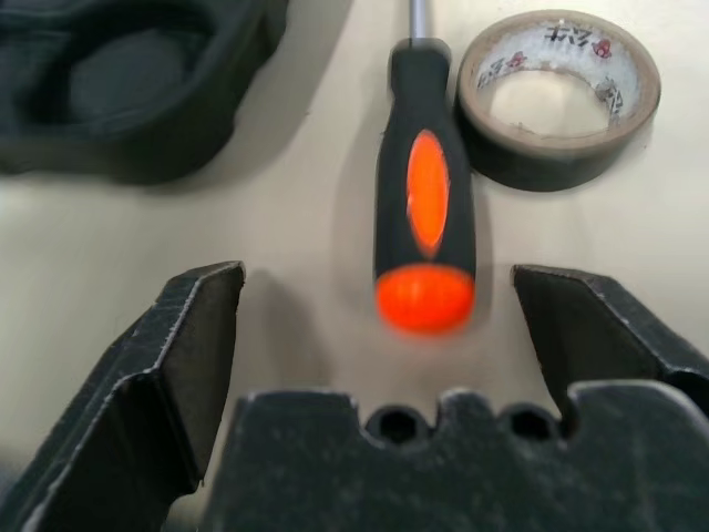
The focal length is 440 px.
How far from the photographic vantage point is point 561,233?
113mm

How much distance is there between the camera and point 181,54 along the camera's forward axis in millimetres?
126

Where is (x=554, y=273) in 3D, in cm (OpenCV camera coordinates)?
(4.0, 0.2, 8.6)

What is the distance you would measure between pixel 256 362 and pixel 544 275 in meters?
0.067

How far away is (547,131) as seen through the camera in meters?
0.121

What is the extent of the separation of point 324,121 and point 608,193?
3.20 inches

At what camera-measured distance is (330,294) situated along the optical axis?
11.0 cm

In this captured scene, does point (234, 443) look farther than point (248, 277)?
No

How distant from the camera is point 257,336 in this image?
0.106 metres

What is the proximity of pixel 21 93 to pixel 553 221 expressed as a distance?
0.150 metres

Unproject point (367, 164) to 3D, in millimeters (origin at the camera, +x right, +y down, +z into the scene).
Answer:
(5, -29, 125)

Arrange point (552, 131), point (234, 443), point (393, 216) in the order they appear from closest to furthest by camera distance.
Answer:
1. point (234, 443)
2. point (393, 216)
3. point (552, 131)

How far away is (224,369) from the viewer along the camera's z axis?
85mm

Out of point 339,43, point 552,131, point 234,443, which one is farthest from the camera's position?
point 339,43

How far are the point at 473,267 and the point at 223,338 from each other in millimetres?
55

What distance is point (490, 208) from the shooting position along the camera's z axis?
118mm

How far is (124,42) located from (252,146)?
50 mm

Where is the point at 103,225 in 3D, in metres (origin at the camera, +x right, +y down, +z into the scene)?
(-0.069, -0.011, 0.121)

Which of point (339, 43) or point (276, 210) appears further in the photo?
point (339, 43)

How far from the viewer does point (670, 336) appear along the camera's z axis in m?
0.064

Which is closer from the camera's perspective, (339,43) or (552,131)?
(552,131)

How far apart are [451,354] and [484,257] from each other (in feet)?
0.089

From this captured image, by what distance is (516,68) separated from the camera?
4.98 inches
